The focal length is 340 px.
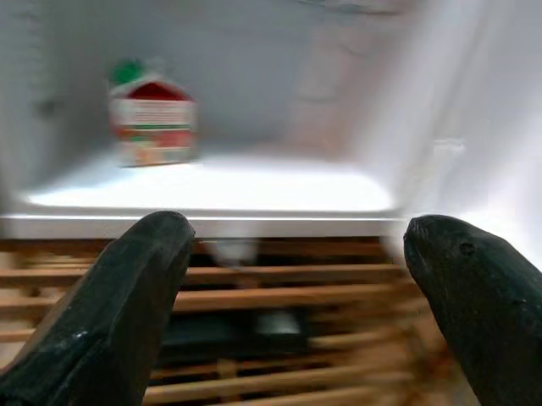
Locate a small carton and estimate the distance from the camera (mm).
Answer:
(152, 123), 337 mm

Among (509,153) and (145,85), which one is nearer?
(509,153)

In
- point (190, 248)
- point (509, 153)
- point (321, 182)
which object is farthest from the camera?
point (321, 182)

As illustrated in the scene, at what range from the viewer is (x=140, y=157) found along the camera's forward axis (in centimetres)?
35.0

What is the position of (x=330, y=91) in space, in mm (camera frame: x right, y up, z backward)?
(86, 152, -486)

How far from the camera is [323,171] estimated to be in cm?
43.5

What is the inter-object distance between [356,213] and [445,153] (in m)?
0.107

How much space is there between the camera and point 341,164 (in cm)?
45.4

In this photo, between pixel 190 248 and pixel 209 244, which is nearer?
pixel 190 248

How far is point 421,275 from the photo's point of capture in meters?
0.092

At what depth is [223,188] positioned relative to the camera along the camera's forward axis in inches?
13.98

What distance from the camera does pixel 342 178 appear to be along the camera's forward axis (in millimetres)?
425

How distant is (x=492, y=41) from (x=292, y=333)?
15.11 inches

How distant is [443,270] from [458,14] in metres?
0.305

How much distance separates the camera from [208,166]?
389mm

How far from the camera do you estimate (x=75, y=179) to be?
1.043 feet

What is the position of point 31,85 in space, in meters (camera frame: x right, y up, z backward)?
(-0.203, 0.094, -0.285)

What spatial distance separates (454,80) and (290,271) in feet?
0.752
